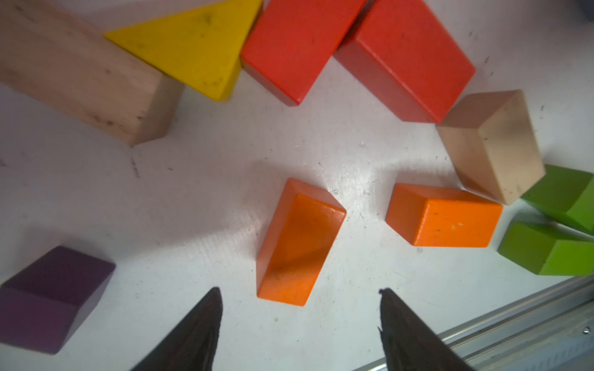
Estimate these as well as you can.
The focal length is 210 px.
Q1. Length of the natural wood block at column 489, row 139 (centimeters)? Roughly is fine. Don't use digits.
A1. Seven centimetres

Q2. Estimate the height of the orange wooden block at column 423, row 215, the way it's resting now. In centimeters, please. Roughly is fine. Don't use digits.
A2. Three centimetres

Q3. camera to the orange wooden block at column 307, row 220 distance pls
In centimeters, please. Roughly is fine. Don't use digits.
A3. Eleven centimetres

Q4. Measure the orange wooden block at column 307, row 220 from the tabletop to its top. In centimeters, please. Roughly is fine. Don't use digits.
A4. Three centimetres

